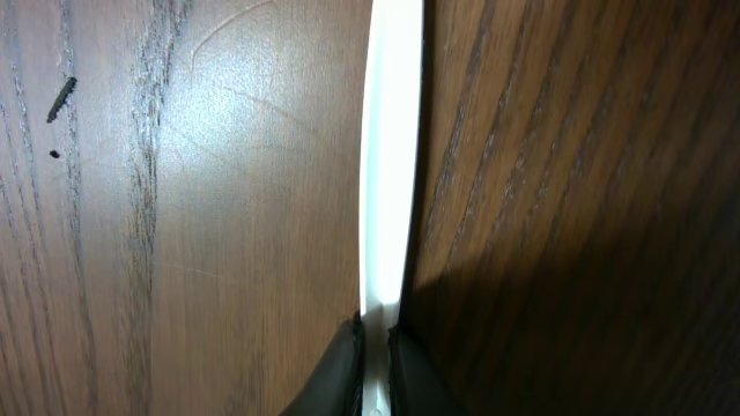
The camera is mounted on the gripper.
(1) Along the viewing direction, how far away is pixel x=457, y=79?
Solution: Depth: 3.0 in.
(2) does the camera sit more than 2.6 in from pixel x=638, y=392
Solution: Yes
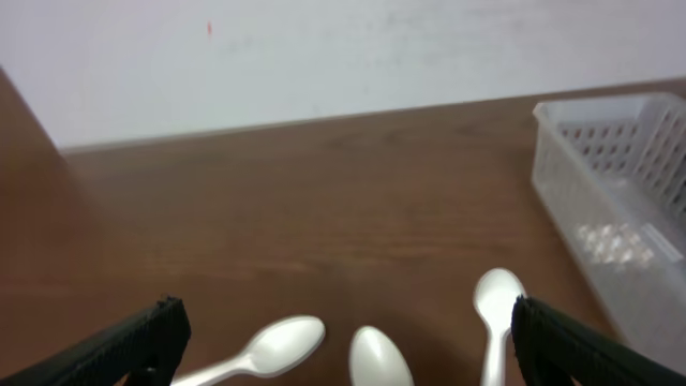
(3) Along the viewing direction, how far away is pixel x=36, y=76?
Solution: Depth: 21.8 in.
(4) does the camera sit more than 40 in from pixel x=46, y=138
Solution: No
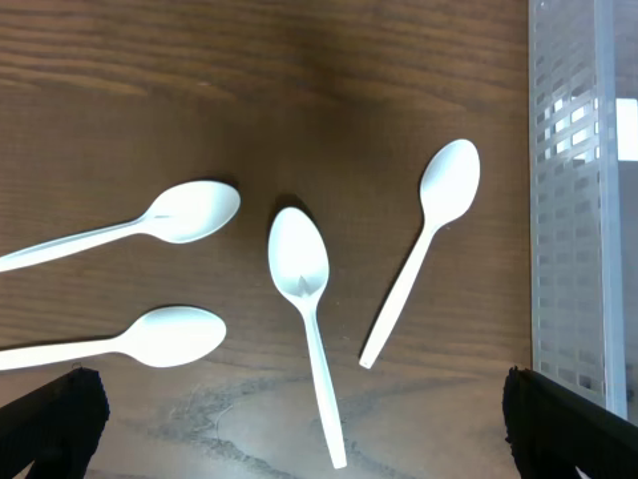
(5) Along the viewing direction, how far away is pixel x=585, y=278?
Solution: Depth: 9.2 in.
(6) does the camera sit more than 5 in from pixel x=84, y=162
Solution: Yes
